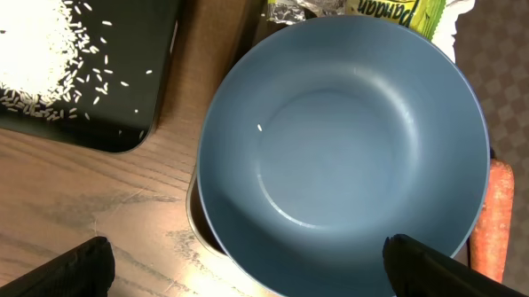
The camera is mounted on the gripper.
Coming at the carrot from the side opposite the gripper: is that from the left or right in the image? right
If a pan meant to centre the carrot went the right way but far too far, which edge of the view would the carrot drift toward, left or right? left
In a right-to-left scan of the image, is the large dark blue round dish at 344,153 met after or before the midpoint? before
